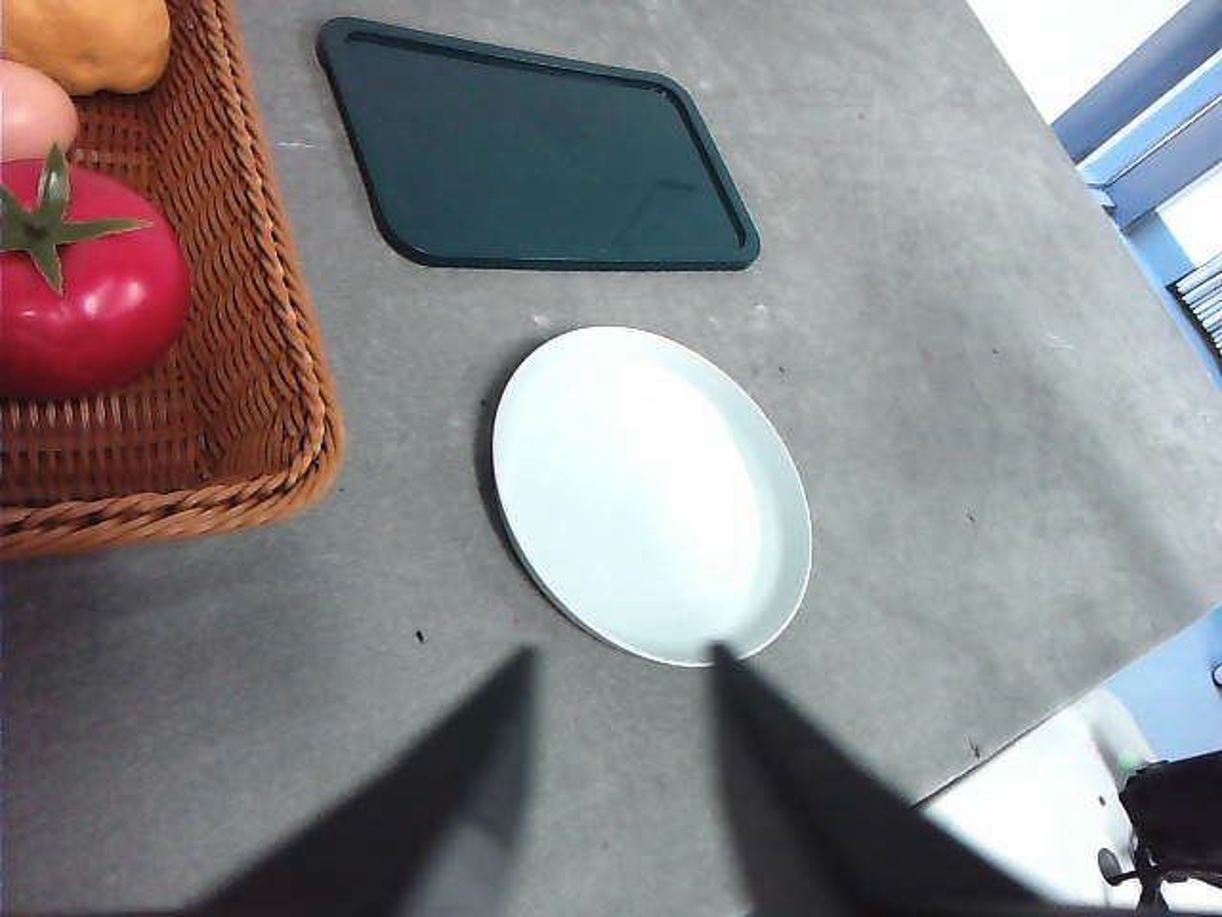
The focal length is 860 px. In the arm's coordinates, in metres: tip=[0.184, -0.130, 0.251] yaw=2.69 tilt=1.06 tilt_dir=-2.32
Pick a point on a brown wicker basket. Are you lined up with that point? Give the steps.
Brown wicker basket: at (258, 325)
Going straight down, the gripper lands at: (305, 915)
Error right in the image ~ -0.068 m
Error up in the image ~ 0.183 m
Image right, in the arm's axes = (cos(yaw), sin(yaw)) = (cos(2.69), sin(2.69)) = (-0.900, 0.436)
Image up, in the arm's axes = (-sin(yaw), cos(yaw)) = (-0.436, -0.900)
Move = error right * image right + error up * image up = -0.068 * (-0.900, 0.436) + 0.183 * (-0.436, -0.900) = (-0.019, -0.194) m
Target = tip + move = (0.184, -0.130) + (-0.019, -0.194) = (0.165, -0.324) m
Distance to move = sqrt((-0.019)**2 + (-0.194)**2) = 0.195 m
Lined up (within 0.02 m)? 0.195 >= 0.02, so no
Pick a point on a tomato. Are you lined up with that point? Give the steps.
Tomato: at (86, 287)
Going straight down, the gripper lands at: (305, 915)
Error right in the image ~ -0.117 m
Error up in the image ~ 0.159 m
Image right, in the arm's axes = (cos(yaw), sin(yaw)) = (cos(2.69), sin(2.69)) = (-0.900, 0.436)
Image up, in the arm's axes = (-sin(yaw), cos(yaw)) = (-0.436, -0.900)
Move = error right * image right + error up * image up = -0.117 * (-0.900, 0.436) + 0.159 * (-0.436, -0.900) = (0.036, -0.194) m
Target = tip + move = (0.184, -0.130) + (0.036, -0.194) = (0.220, -0.324) m
Distance to move = sqrt(0.036**2 + (-0.194)**2) = 0.197 m
Lined up (within 0.02 m)? 0.197 >= 0.02, so no
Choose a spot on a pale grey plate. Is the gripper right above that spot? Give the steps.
Pale grey plate: at (650, 488)
Going straight down, the gripper lands at: (305, 915)
Error right in the image ~ 0.128 m
Error up in the image ~ 0.203 m
Image right, in the arm's axes = (cos(yaw), sin(yaw)) = (cos(2.69), sin(2.69)) = (-0.900, 0.436)
Image up, in the arm's axes = (-sin(yaw), cos(yaw)) = (-0.436, -0.900)
Move = error right * image right + error up * image up = 0.128 * (-0.900, 0.436) + 0.203 * (-0.436, -0.900) = (-0.204, -0.127) m
Target = tip + move = (0.184, -0.130) + (-0.204, -0.127) = (-0.020, -0.257) m
Distance to move = sqrt((-0.204)**2 + (-0.127)**2) = 0.240 m
Lined up (within 0.02 m)? 0.240 >= 0.02, so no
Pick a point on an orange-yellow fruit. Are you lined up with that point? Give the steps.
Orange-yellow fruit: at (86, 35)
Going straight down, the gripper lands at: (305, 915)
Error right in the image ~ -0.160 m
Error up in the image ~ 0.289 m
Image right, in the arm's axes = (cos(yaw), sin(yaw)) = (cos(2.69), sin(2.69)) = (-0.900, 0.436)
Image up, in the arm's axes = (-sin(yaw), cos(yaw)) = (-0.436, -0.900)
Move = error right * image right + error up * image up = -0.160 * (-0.900, 0.436) + 0.289 * (-0.436, -0.900) = (0.018, -0.330) m
Target = tip + move = (0.184, -0.130) + (0.018, -0.330) = (0.202, -0.460) m
Distance to move = sqrt(0.018**2 + (-0.330)**2) = 0.330 m
Lined up (within 0.02 m)? 0.330 >= 0.02, so no
